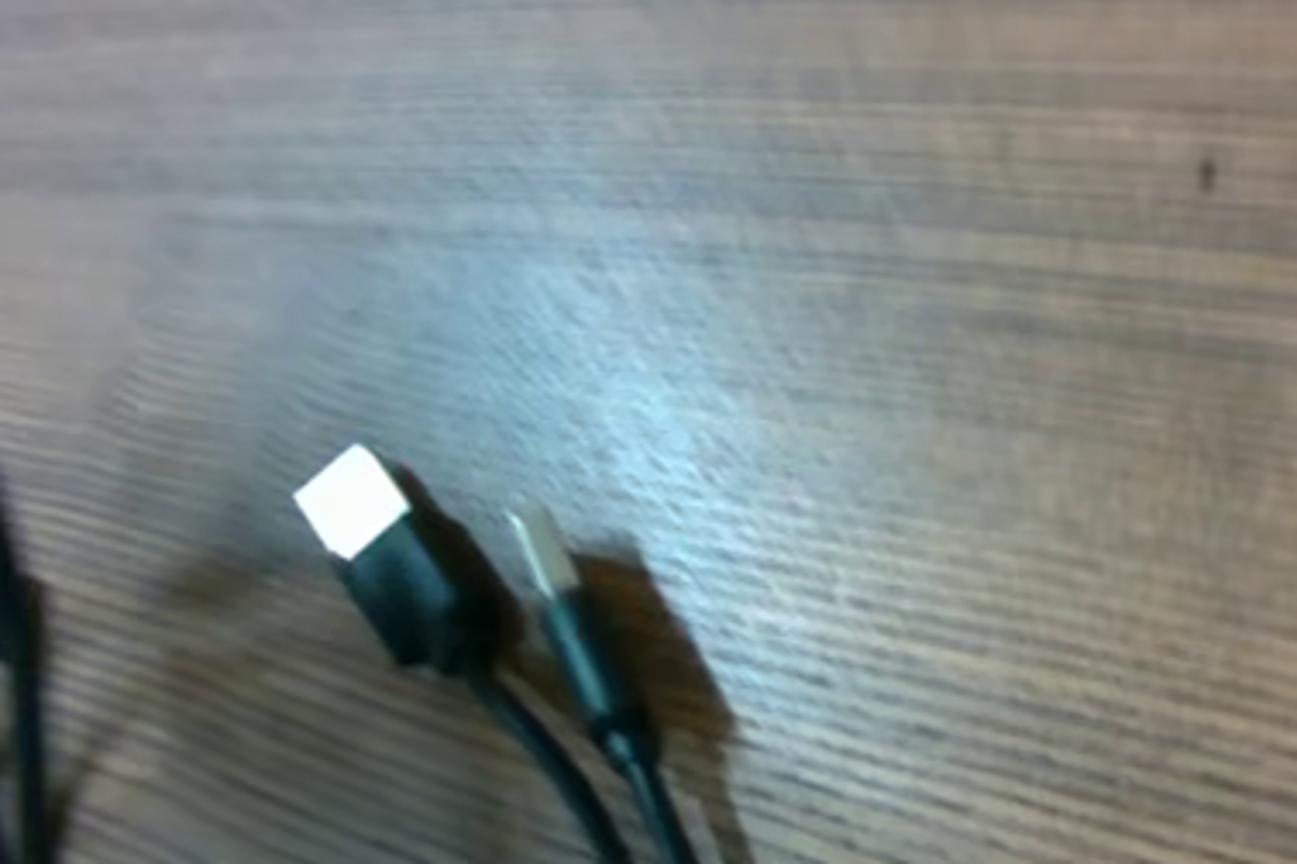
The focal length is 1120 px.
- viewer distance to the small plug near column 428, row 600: 14 centimetres
